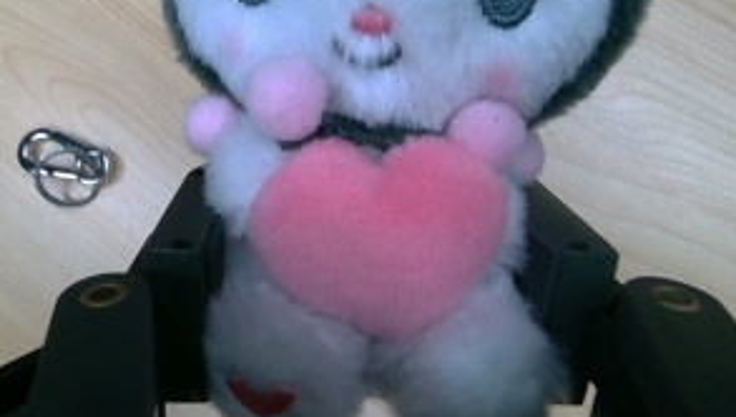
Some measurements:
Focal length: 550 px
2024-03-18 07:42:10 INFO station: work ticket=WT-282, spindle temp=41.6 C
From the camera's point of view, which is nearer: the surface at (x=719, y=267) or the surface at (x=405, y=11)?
surface at (x=405, y=11)
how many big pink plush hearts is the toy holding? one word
One
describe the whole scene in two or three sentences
A soft white and dark plush character with a pink heart on its front sits between the two black jaws of a gripper. The surface below is pale wood grain, and a silver metal clip with a ring lies off to the left. The top of the toy's head is cut off by the frame.
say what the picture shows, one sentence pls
A black gripper is around a fluffy plush toy with a pink heart, with a metal clip and ring lying on a light wood surface.
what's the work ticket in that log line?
The work ticket is WT-282.
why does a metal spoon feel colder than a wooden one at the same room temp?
Metal conducts heat away from your hand faster than wood does, so it feels colder.
